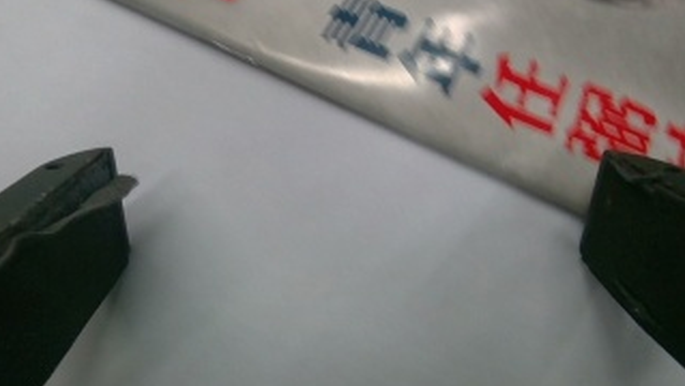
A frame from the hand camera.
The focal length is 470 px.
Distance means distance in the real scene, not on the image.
The spot at [516, 204] and the spot at [226, 16] are 3.2 inches apart.
The actual distance between the spot at [630, 114] and the spot at [205, 279] is close to 4.0 inches.
The depth of the spot at [205, 279] is 3.6 inches.
From the lens, the spot at [22, 262] is about 2.2 inches away.
The picture puts the spot at [516, 204] at a depth of 4.0 inches.
The camera sees the spot at [226, 16] at a depth of 4.5 inches.
From where the picture was taken, the spot at [490, 359] is about 3.5 inches away.
Straight-line distance, the spot at [22, 262] to the spot at [200, 333]: 1.5 inches.
